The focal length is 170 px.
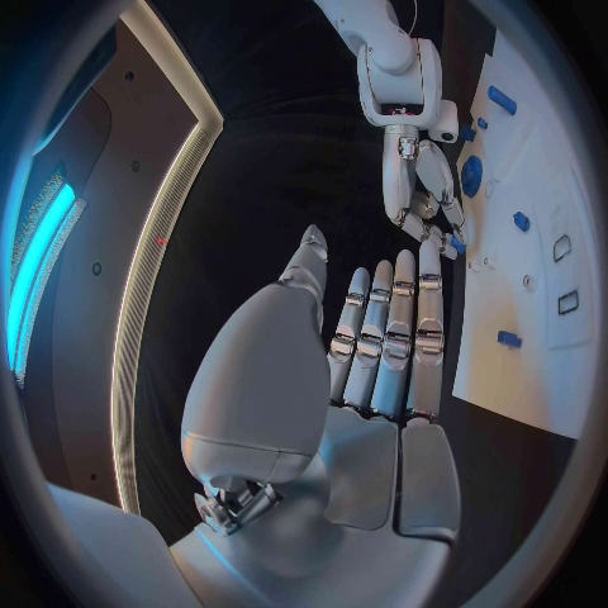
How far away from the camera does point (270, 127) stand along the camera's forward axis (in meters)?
0.872

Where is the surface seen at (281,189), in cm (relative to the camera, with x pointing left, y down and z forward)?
(11.8, -44.2, 74.0)

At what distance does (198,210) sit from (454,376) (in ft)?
4.136

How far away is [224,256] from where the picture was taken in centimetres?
75.7

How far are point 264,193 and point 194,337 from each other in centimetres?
65.9

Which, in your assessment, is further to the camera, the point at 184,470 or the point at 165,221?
the point at 165,221

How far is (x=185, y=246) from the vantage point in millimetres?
859

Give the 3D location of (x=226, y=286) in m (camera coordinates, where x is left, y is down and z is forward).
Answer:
(0.362, -0.070, 0.724)

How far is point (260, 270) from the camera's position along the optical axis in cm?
69.0

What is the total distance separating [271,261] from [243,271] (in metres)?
0.135

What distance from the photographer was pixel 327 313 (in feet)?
1.921

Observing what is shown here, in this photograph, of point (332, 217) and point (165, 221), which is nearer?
point (332, 217)

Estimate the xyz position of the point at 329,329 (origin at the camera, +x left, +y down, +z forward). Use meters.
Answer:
(-0.077, 0.063, 0.572)

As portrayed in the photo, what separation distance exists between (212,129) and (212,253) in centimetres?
96.3

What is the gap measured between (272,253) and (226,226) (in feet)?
1.090

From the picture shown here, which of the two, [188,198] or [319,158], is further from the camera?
[188,198]

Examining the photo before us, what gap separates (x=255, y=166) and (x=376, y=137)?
665 mm

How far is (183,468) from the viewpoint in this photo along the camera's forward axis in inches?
24.91

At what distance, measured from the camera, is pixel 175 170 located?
0.845 m

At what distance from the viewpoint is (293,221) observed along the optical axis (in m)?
0.690

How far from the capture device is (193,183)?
0.971 metres
